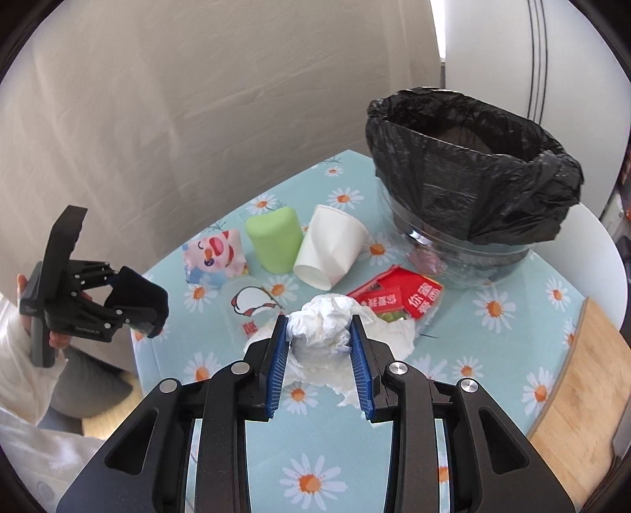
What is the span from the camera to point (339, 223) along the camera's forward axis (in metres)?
0.30

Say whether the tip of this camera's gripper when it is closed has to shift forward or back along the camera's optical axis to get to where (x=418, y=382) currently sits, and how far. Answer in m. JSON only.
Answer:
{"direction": "back", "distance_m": 0.063}

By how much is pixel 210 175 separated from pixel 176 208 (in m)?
0.13

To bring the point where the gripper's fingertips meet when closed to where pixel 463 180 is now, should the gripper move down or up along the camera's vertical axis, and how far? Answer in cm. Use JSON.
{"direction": "up", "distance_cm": 9.8}

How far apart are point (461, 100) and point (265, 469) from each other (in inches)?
20.92

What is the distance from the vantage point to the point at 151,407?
5.1cm

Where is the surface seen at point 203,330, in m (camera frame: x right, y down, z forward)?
(-0.154, 0.094, 0.304)

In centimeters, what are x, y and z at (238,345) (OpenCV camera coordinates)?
(-9.5, 10.3, 28.2)

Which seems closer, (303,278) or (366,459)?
(366,459)

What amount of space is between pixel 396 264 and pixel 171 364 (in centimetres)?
33.6

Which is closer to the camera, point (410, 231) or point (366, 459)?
point (366, 459)

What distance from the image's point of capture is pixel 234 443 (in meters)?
0.04

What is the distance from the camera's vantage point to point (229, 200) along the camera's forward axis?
67.1 cm

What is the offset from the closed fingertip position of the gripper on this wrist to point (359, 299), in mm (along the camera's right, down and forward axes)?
(50, 6, 145)

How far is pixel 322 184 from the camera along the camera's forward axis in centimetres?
46.2

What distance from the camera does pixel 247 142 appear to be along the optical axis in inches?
23.40

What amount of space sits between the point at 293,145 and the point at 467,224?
25.18 inches

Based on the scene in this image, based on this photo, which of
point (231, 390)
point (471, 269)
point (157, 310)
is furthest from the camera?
point (157, 310)

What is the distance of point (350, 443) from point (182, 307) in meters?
0.31

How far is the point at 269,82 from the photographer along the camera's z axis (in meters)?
0.51

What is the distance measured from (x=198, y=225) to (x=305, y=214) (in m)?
0.40

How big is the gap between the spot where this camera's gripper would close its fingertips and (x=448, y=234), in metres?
0.15

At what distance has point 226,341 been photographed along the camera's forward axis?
288 millimetres

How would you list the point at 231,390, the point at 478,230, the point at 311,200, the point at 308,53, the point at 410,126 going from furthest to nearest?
the point at 308,53 > the point at 311,200 > the point at 410,126 > the point at 478,230 > the point at 231,390

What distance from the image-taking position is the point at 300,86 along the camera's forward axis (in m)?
0.57

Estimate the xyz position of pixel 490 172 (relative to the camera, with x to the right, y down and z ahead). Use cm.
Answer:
(12.3, -6.3, 12.8)
